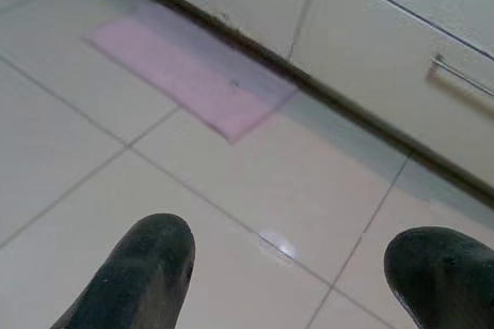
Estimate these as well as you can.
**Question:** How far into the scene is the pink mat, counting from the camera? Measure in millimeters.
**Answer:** ~982 millimetres

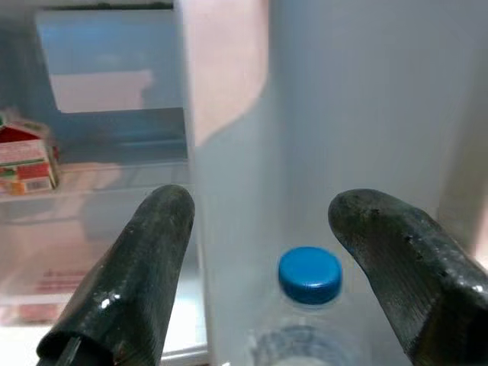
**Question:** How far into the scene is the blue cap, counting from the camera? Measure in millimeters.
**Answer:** ~126 millimetres

